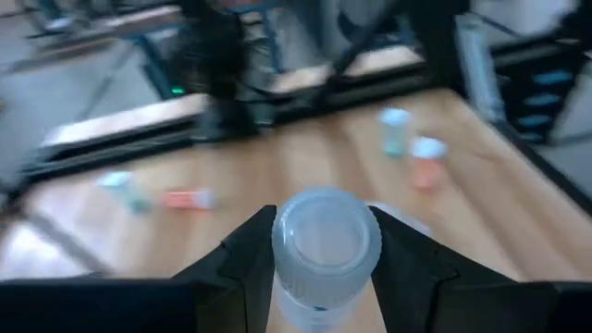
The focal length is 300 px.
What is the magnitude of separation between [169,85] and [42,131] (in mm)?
1563

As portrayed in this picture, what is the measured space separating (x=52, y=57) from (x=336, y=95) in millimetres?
4450

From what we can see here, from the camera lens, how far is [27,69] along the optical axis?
3.40 metres

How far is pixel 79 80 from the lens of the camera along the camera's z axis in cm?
290.3

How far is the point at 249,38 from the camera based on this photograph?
443mm

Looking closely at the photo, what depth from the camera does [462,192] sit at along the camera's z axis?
0.33 meters

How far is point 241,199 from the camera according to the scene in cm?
39.1

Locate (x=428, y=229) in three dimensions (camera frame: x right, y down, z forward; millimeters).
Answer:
(126, 59, 289)

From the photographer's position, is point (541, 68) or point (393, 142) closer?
point (393, 142)

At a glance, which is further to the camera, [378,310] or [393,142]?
[393,142]

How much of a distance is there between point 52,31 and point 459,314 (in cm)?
567.0

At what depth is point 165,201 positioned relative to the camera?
41.7 cm

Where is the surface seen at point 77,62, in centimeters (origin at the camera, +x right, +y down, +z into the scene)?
(-246.8, -119.3, 331.5)

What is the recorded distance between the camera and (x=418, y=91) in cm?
48.7

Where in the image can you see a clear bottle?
[324,244]

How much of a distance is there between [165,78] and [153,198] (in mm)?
1254

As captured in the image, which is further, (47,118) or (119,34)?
(47,118)

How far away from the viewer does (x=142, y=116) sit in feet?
1.89
